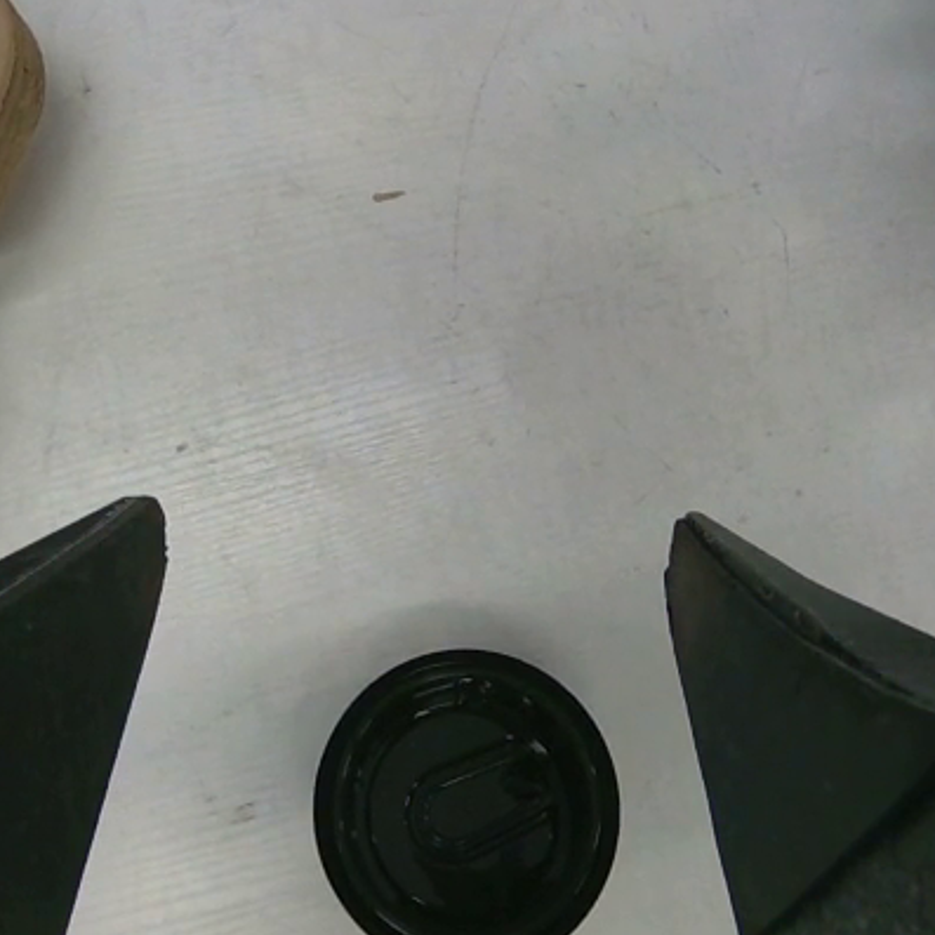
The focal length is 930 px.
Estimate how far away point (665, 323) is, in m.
0.356
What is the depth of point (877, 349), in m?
0.360
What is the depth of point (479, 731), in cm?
28.7
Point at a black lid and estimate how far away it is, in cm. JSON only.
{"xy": [465, 780], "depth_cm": 28.6}
